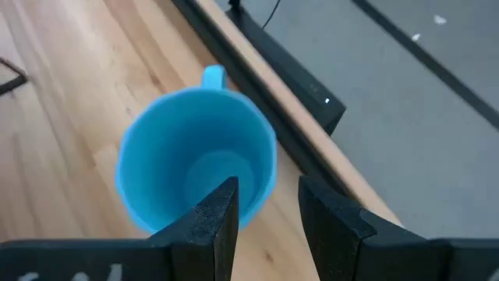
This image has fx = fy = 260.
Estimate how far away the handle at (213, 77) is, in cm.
18.6
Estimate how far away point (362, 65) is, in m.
1.260
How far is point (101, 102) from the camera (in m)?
0.268
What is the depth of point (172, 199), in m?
0.197
